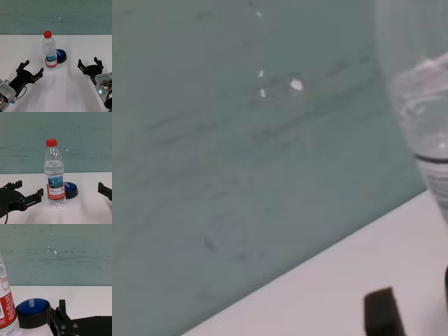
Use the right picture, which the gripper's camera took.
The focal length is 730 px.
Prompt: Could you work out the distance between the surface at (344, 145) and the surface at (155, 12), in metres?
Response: Just about 0.168 m.

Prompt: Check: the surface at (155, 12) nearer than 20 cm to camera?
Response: No

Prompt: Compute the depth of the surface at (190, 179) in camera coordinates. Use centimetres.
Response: Around 52.2 cm.

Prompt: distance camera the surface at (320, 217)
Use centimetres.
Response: Its depth is about 56.0 cm.

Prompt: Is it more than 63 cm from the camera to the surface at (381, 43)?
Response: No

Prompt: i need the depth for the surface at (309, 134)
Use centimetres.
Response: It's roughly 54.9 cm from the lens.

